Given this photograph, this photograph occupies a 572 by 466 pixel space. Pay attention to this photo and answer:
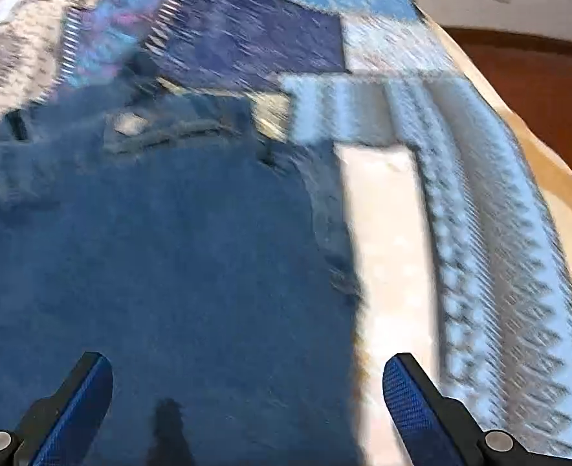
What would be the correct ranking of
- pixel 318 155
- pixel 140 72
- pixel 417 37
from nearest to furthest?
1. pixel 318 155
2. pixel 140 72
3. pixel 417 37

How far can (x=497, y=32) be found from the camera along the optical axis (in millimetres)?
1307

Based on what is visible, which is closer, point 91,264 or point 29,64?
point 91,264

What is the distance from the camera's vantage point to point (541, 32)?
128.2 cm

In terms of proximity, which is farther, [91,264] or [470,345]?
[91,264]

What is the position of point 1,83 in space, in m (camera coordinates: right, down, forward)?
(-0.390, -0.219, 0.428)

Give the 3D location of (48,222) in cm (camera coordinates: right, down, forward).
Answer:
(-14.8, -0.8, 21.9)

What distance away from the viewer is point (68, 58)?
1.512 ft

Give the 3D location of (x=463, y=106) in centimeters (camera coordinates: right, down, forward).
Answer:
(14.9, -10.5, 29.7)

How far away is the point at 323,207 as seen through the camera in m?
0.21

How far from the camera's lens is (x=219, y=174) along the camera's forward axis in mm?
219

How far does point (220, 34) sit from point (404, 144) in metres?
0.25

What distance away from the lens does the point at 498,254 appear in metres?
0.20

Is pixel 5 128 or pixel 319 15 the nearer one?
pixel 5 128

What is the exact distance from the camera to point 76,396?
0.08 meters

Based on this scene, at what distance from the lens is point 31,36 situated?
1.431ft

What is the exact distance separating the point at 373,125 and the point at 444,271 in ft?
0.46

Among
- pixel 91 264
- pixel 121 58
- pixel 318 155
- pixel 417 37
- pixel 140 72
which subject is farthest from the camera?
pixel 417 37

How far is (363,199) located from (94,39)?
1.334ft

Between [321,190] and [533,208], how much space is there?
136mm

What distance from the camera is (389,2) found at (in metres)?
0.48

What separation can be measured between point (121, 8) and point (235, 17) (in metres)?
0.17

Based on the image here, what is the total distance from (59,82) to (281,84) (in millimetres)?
284
